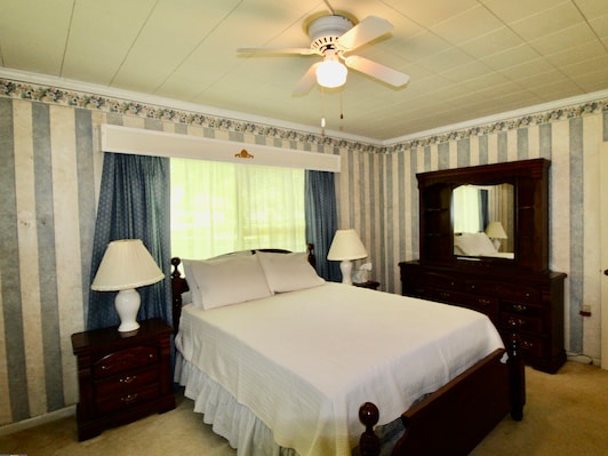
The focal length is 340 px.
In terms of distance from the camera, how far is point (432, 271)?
12.3ft

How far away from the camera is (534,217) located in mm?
3203

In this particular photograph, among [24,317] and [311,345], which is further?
[24,317]

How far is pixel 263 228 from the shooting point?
3.65 meters

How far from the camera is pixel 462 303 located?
11.4ft

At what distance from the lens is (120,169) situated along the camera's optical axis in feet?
9.23

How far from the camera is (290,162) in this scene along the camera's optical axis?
12.2ft

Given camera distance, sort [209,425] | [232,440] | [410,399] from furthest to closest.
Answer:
[209,425] → [232,440] → [410,399]

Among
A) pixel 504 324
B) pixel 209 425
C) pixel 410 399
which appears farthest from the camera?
pixel 504 324

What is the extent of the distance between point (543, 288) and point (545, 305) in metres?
0.15

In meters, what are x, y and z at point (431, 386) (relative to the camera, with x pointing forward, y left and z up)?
(1.78, -0.68, -0.85)

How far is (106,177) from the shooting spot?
9.02ft

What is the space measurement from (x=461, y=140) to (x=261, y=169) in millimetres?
2312

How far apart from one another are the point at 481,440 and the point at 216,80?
299 centimetres

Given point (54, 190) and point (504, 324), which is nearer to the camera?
point (54, 190)

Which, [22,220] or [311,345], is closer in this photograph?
[311,345]

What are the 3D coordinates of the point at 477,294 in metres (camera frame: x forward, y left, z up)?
(3.38, -1.76, -0.67)

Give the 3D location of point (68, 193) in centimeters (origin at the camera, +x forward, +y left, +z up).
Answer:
(265, 175, 25)

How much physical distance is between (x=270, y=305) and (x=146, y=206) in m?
1.32

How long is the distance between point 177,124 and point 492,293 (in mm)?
3350

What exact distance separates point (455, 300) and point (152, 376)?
2.91 metres

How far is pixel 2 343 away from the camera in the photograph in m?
2.43

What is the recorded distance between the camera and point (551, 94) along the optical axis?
2953mm
